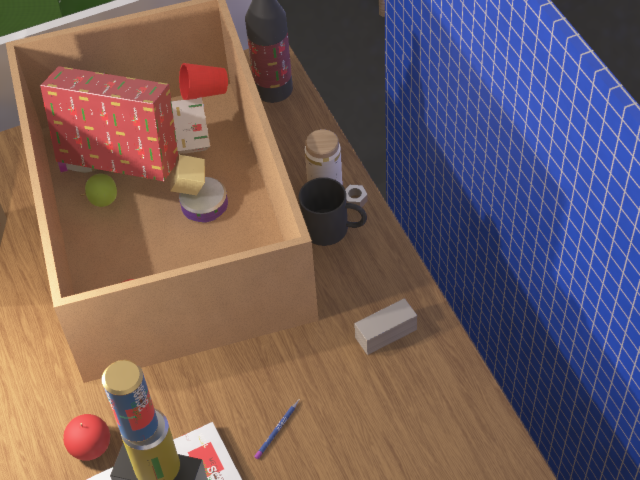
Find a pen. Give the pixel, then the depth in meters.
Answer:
(275, 431), 1.900 meters

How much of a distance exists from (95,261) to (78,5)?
5.417ft

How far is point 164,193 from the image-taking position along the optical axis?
221.4 centimetres

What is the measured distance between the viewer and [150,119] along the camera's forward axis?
2.025 meters

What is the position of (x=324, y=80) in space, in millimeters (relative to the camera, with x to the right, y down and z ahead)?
(12, -442, 3357)

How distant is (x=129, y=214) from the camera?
2188 mm

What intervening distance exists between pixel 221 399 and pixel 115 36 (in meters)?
0.711

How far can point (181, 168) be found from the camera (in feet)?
6.945

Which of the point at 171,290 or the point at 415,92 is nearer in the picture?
the point at 171,290

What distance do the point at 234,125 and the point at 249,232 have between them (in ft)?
0.861

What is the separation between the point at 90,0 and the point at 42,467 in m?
2.016

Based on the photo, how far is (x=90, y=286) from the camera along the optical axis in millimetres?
2094

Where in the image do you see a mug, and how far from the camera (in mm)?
[323, 201], 2154 mm

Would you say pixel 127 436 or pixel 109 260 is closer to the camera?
pixel 127 436

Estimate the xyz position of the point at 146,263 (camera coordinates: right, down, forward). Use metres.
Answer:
(-0.304, 0.041, 2.119)

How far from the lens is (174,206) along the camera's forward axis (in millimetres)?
2194

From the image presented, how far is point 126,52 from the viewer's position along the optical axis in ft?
7.353

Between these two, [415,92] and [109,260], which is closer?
[109,260]

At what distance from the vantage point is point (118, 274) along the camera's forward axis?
2.107m
